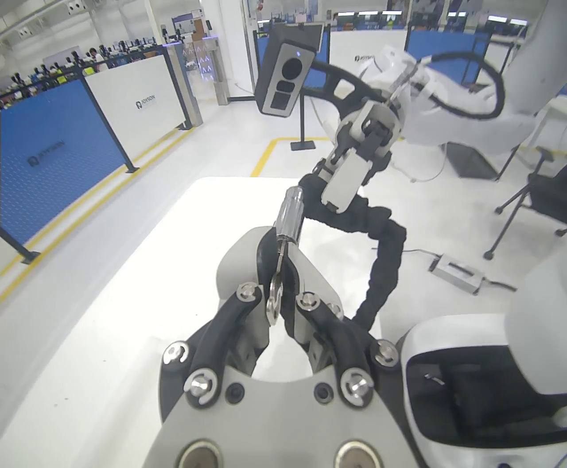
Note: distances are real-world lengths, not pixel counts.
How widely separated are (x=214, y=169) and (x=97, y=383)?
2411 millimetres

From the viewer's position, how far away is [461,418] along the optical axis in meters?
0.620

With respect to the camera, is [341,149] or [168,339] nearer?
[341,149]

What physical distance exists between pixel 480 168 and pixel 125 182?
12.255 feet

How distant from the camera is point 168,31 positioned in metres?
3.528

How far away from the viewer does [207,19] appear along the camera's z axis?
3.088 metres

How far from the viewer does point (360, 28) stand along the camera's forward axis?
116.78 inches

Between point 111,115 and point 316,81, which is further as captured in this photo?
point 316,81

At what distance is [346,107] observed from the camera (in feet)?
0.710

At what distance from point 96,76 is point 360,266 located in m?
3.303

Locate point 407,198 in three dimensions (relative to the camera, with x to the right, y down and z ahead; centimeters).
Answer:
(105.3, -37.0, 171.0)

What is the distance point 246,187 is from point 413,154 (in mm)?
2198

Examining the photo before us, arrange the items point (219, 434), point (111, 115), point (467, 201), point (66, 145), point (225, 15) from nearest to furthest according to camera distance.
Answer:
point (219, 434), point (467, 201), point (66, 145), point (111, 115), point (225, 15)

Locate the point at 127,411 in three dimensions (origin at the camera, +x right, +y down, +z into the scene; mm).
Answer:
(-218, 241, 282)

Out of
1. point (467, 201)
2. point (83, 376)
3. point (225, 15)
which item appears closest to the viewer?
point (83, 376)

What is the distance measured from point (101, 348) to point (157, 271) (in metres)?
0.180

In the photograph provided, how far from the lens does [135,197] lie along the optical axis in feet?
7.374

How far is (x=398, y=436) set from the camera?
0.159 ft

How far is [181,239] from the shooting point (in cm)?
56.4

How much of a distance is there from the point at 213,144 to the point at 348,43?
2.619 metres

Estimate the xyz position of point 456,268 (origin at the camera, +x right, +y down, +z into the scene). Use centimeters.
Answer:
(101.6, 14.5, 117.4)

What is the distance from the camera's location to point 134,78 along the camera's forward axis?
8.096ft

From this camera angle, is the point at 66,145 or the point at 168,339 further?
the point at 66,145
